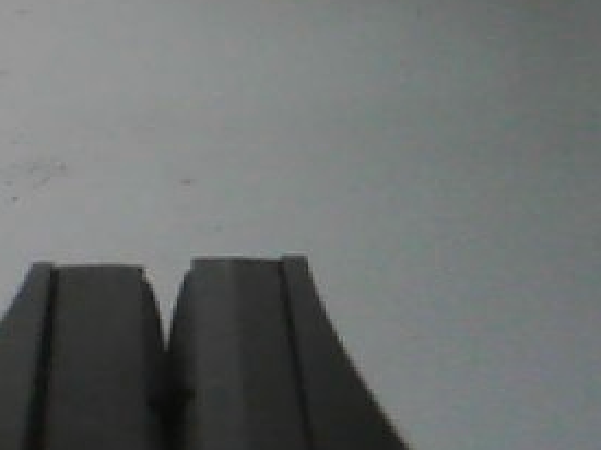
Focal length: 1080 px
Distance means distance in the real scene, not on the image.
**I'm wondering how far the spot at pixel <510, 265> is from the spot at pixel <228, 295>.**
174 cm

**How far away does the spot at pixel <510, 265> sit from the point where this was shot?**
183 cm

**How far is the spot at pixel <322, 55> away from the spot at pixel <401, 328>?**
112 cm

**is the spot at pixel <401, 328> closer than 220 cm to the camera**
Yes

